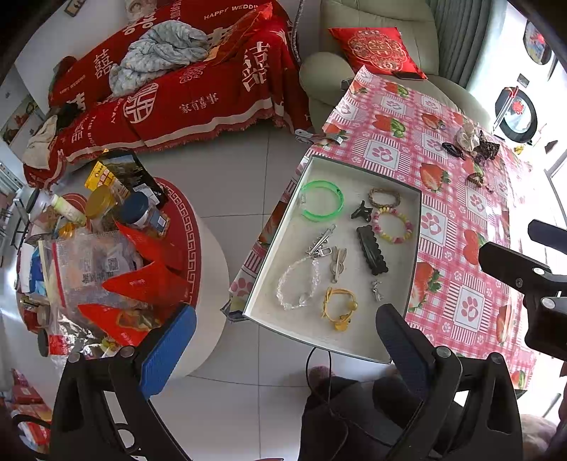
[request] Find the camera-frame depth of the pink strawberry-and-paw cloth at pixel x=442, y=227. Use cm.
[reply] It's roughly 33.6 cm from the lens.
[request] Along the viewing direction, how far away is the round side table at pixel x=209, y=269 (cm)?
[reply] Looks like 59.1 cm.
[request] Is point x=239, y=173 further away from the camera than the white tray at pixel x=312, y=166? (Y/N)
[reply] Y
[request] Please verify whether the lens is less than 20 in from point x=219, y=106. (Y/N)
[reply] N
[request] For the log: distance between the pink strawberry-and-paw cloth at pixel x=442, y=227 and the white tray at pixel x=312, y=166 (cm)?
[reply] Straight line: 27.4 cm.
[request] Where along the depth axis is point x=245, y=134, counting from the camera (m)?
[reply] Around 1.176 m.
